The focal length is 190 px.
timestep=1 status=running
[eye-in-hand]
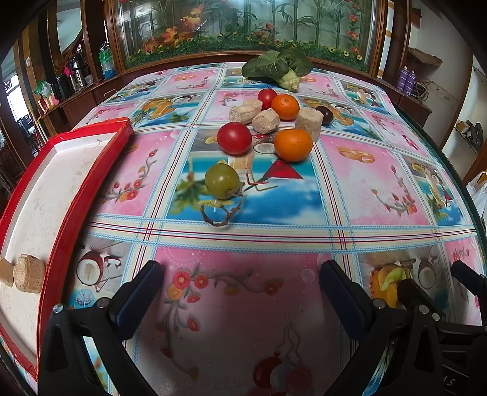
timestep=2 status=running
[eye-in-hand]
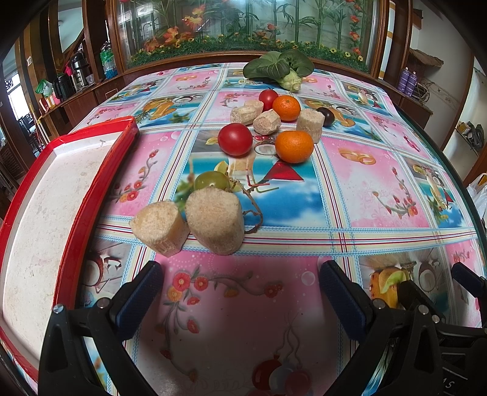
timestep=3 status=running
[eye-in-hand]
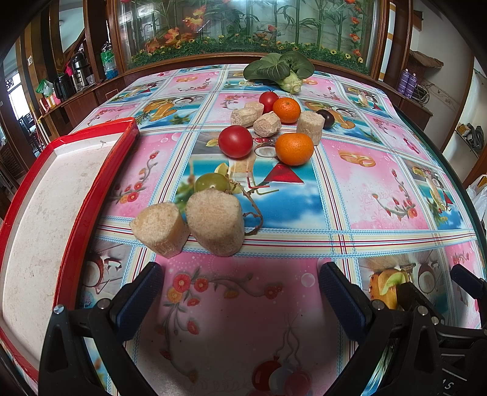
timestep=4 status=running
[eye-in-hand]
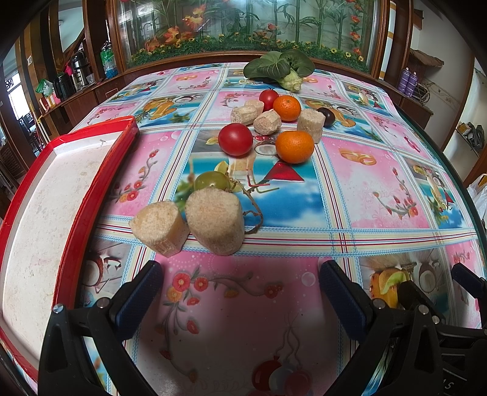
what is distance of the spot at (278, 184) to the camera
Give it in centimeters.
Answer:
Roughly 15.2 cm.
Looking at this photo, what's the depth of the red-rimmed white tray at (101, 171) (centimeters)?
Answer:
The camera is 12.5 cm from the red-rimmed white tray at (101, 171).
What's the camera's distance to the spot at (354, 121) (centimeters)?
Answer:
Maybe 23.9 cm.
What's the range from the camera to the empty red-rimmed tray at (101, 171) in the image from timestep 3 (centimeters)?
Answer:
Estimated at 12.8 cm.
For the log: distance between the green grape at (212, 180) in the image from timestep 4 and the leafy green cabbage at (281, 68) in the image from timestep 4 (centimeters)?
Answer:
~29.7 cm
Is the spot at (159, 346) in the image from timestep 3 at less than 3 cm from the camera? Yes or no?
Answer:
no
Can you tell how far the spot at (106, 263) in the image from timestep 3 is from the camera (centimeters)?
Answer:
It's 11.0 cm away.
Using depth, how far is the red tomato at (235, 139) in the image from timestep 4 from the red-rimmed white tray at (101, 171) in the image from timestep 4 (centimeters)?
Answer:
approx 12.2 cm
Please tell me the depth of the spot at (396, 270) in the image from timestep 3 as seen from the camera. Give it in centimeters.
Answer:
10.5 cm or so.
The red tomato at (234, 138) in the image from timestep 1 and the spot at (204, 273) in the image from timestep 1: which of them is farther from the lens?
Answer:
The red tomato at (234, 138) in the image from timestep 1, by depth.
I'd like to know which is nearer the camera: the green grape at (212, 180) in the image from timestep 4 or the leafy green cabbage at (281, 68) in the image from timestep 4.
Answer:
The green grape is nearer the lens.
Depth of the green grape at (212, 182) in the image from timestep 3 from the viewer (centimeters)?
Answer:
About 12.4 cm.
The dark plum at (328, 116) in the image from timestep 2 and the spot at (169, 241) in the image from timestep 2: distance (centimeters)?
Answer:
Just about 22.6 cm.
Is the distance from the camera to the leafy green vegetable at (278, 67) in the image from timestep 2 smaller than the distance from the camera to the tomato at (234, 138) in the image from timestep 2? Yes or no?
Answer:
no
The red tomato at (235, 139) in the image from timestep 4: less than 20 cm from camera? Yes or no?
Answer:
yes
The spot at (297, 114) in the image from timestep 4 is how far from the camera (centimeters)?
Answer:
It's 19.9 cm away.
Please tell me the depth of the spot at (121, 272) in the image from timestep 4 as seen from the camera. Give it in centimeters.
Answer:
10.7 cm.
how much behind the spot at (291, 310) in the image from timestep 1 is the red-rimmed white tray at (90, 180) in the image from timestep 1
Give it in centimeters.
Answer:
Something like 3.0 cm.
